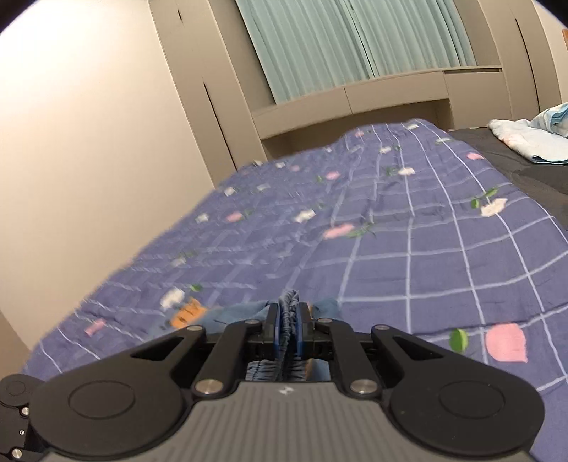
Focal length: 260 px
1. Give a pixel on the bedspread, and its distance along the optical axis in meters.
(426, 249), 0.28 meters
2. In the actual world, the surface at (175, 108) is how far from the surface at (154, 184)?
Around 0.68 meters, point to point.
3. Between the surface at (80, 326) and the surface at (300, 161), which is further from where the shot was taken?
The surface at (300, 161), it's more distant.
